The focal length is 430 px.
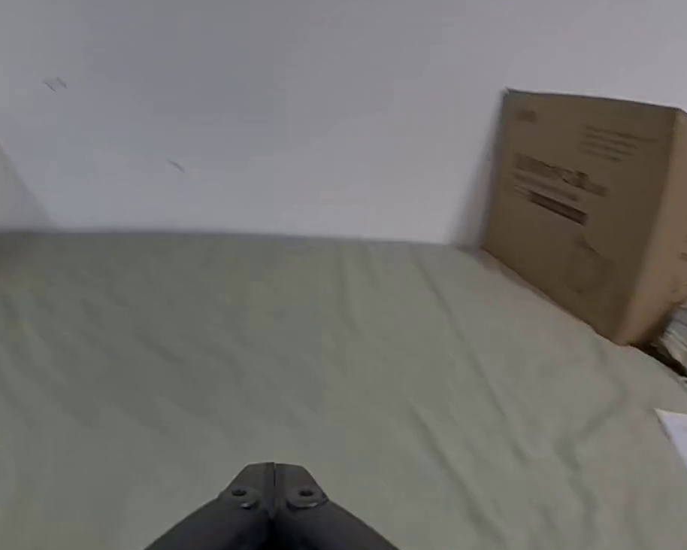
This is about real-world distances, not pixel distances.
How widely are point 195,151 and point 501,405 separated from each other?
2.932ft

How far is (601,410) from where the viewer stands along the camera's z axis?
558 mm

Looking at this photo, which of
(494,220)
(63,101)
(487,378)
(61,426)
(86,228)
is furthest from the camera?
(494,220)

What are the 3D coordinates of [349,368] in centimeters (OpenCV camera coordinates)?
(0.9, 12.9, 58.4)

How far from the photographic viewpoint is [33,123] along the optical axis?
0.856m

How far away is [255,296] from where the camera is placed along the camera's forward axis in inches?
29.74

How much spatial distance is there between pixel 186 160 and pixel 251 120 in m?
0.196

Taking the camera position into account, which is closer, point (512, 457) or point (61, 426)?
point (61, 426)

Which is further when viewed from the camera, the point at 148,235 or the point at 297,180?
the point at 297,180

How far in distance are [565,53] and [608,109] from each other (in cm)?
47.3

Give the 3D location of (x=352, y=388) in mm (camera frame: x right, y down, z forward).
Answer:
(13, 146, 541)

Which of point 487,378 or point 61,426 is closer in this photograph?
point 61,426

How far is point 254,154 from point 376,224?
39.4 cm

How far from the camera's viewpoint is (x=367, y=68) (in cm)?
103.3

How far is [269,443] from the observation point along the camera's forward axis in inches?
16.76

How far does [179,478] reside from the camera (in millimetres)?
355

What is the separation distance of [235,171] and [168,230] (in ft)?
0.783

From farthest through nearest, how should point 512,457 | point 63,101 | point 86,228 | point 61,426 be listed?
point 86,228, point 63,101, point 512,457, point 61,426

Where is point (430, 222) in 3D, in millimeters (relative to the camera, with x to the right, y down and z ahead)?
(258, -154, 1247)

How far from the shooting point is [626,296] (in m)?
0.781

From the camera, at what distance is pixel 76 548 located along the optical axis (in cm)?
25.3

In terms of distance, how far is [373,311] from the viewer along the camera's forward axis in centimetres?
77.2

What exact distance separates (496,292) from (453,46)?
26.46 inches
